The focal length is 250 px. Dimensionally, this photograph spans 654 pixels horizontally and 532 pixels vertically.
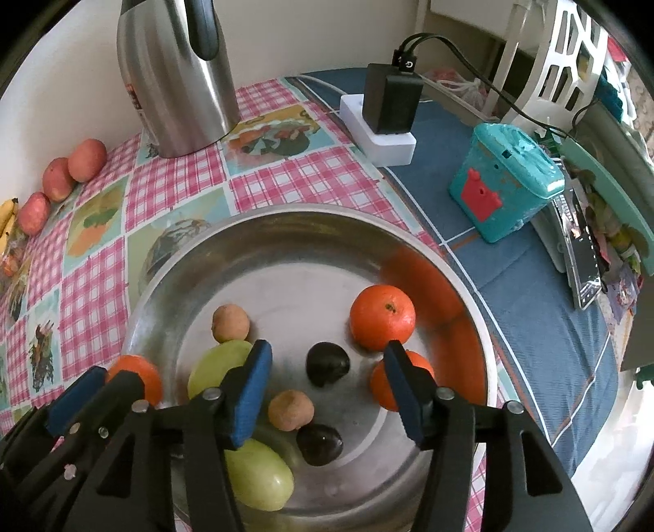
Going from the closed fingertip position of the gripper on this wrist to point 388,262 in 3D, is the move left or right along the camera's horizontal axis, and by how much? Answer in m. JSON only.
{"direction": "right", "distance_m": 0.041}

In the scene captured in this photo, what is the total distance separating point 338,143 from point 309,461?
0.278 metres

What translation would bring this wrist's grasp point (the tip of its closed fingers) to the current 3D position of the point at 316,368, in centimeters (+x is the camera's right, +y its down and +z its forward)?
(-0.7, 1.3, 0.7)

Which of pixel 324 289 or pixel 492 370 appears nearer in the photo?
pixel 492 370

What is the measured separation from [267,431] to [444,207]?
9.12 inches

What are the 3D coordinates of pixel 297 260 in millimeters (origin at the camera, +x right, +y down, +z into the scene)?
(-20, -15, 176)

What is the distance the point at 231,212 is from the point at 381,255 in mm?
132

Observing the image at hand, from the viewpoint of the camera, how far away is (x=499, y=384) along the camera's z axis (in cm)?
14.4

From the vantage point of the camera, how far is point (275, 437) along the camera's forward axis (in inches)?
5.27

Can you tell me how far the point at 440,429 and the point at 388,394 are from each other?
2.44 inches

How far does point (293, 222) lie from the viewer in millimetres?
165

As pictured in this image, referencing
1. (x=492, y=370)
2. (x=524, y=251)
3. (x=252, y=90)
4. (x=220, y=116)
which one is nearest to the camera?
(x=492, y=370)

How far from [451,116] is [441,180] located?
0.602 feet

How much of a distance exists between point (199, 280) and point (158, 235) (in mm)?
85

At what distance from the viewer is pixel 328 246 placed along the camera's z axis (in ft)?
0.566

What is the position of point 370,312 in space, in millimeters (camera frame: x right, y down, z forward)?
(25, 17, 138)

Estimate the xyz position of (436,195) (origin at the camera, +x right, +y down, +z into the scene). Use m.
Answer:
(0.105, -0.082, 0.214)

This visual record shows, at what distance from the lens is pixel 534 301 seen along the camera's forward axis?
17.1 centimetres

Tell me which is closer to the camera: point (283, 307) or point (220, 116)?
point (283, 307)

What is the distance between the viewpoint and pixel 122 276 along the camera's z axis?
0.578 feet

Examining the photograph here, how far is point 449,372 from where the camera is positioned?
14.1 centimetres

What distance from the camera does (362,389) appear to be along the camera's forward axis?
0.148 m

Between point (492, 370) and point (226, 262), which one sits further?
point (226, 262)

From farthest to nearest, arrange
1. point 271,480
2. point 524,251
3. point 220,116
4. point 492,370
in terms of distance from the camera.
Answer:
point 220,116 > point 524,251 > point 492,370 > point 271,480

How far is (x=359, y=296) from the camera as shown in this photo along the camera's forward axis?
0.148 m

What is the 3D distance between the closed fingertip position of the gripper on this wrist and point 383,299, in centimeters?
4.1

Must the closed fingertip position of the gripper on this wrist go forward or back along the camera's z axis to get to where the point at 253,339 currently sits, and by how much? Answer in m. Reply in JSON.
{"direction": "forward", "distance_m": 0.030}
